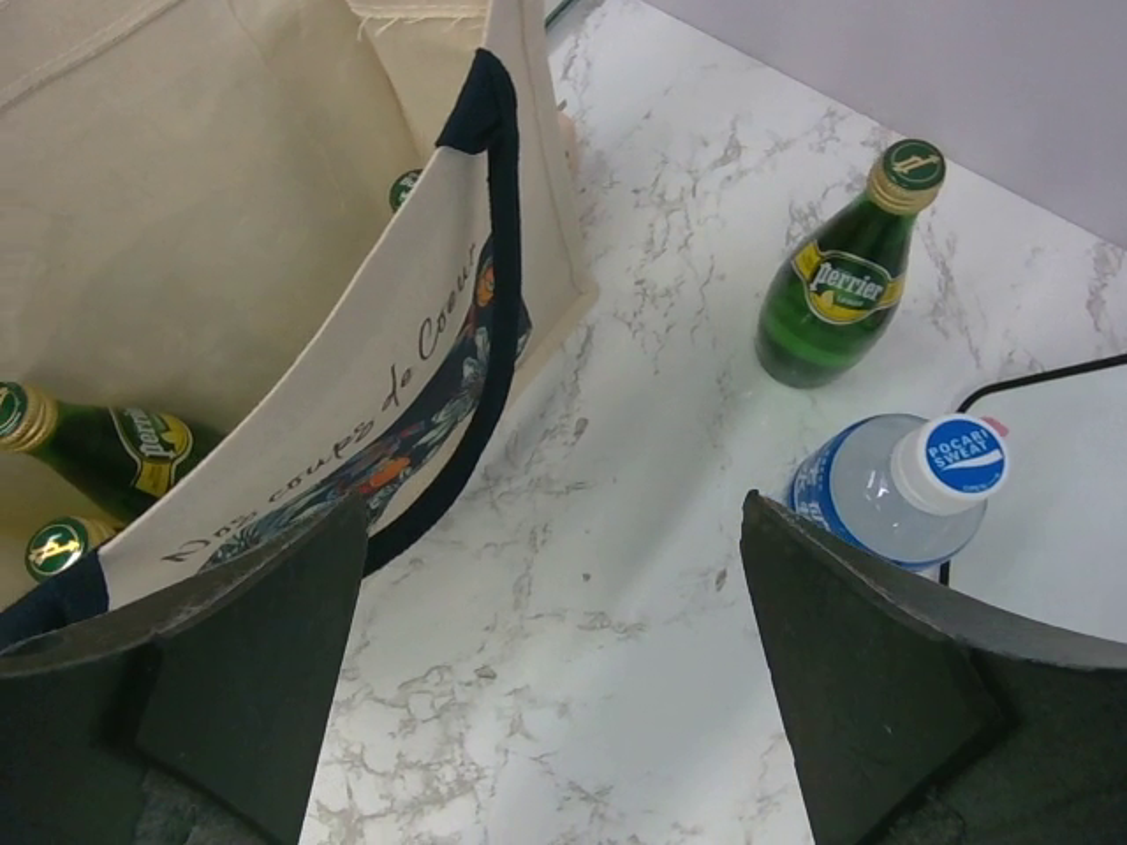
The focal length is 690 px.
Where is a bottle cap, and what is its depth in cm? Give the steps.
Location: (953, 462)
Edge pixels: (930, 423), (971, 506)
Size in pixels = sqrt((971 - 930)**2 + (506 - 423)**2) = 93 px
Real size ~ 2.9 cm
Depth = focal length * real size / size in pixels = 690 * 2.9 / 93 = 21.5 cm
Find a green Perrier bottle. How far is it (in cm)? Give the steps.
Location: (124, 456)
Edge pixels: (92, 500), (111, 409)
Size in pixels = sqrt((111 - 92)**2 + (500 - 409)**2) = 93 px
Real size ~ 4.5 cm
Depth = focal length * real size / size in pixels = 690 * 4.5 / 93 = 33.4 cm
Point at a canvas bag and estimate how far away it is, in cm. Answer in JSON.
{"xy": [213, 268], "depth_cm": 37.2}
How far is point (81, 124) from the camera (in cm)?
28.2
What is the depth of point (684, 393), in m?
0.45
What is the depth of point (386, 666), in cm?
41.4
